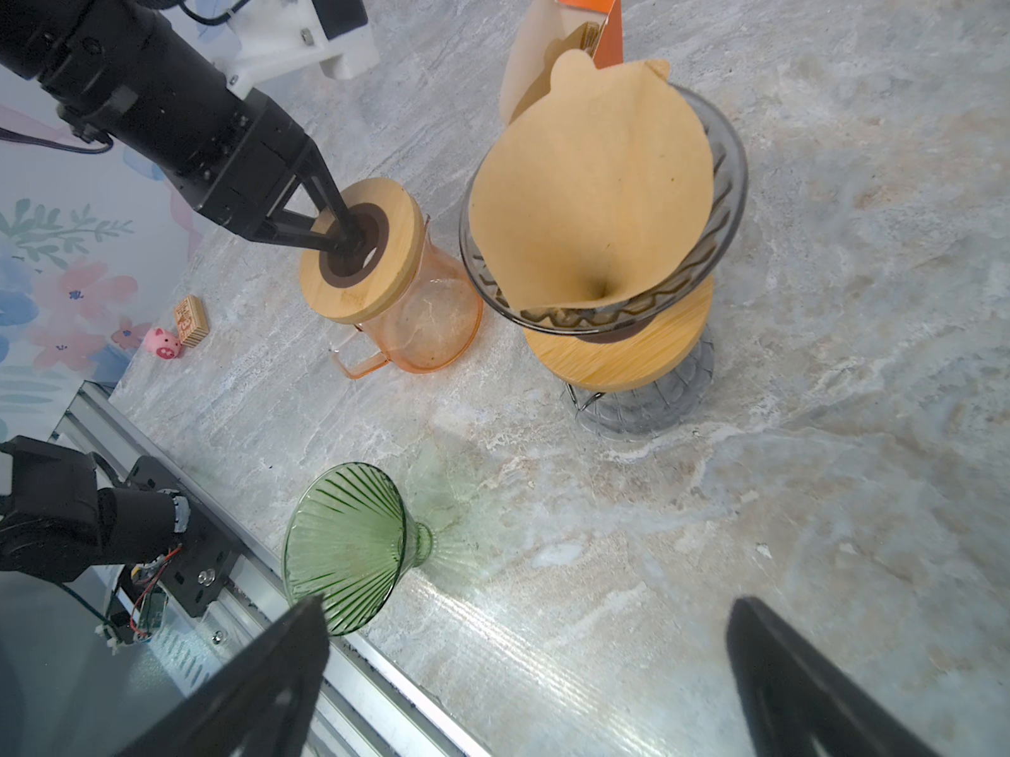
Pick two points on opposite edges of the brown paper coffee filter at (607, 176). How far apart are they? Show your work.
Physical size ≈ 9.7 cm
Opposite edges: (512, 306), (673, 88)
Size in the image = √((673 - 512)² + (306 - 88)²) = 271 px
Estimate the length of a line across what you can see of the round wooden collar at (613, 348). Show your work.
Physical size ≈ 7.8 cm
Opposite edges: (548, 368), (705, 322)
Size in the image = √((705 - 548)² + (368 - 322)²) = 164 px
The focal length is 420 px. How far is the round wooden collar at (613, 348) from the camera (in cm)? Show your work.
Distance = focal length · physical size / size in the image = 420 · 7.8 / 164 = 20.0 cm
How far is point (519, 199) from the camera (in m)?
0.190
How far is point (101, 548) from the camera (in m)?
0.353
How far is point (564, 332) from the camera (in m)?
0.149
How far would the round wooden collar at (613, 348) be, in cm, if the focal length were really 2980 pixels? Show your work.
Distance = focal length · physical size / size in the image = 2980 · 7.8 / 164 = 141.7 cm
